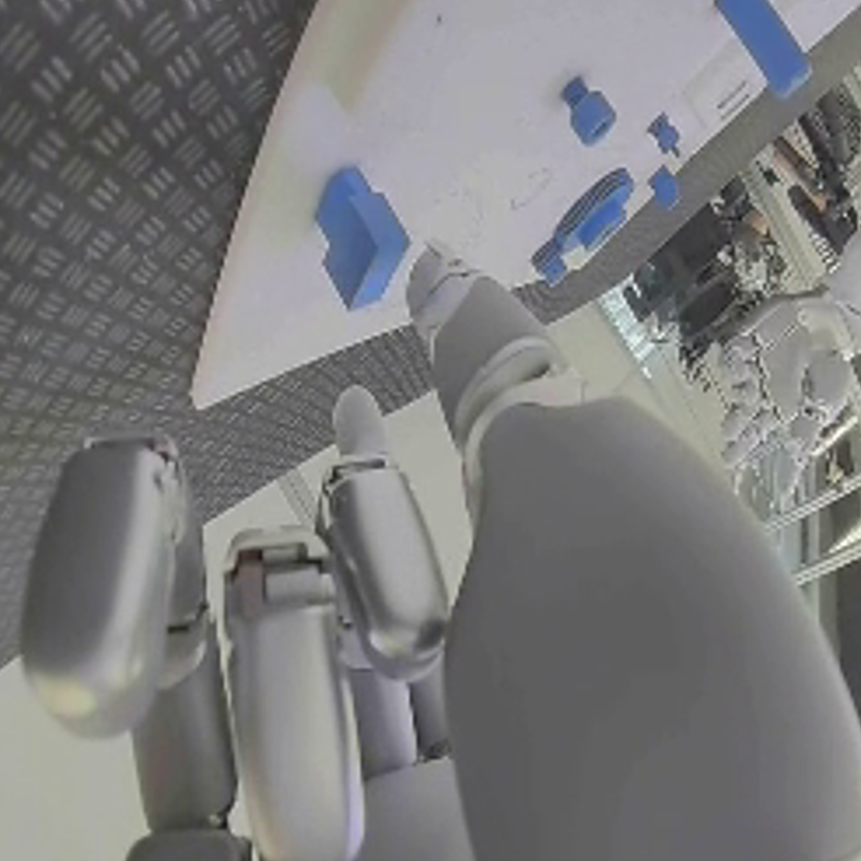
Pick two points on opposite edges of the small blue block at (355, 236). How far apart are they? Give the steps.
Real span: about 1.9 cm
Endpoints: (328, 250), (394, 217)
Span in pixels = sqrt((394 - 328)^2 + (250 - 217)^2) = 74 px
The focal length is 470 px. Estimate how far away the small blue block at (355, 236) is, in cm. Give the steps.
Depth = focal length * real span / span in pixels = 470 * 1.9 / 74 = 12.1 cm
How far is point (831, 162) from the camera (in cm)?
68.2
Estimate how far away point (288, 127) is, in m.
0.089
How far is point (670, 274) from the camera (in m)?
2.003
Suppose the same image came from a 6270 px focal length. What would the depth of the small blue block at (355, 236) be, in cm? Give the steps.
Depth = focal length * real span / span in pixels = 6270 * 1.9 / 74 = 161.0 cm
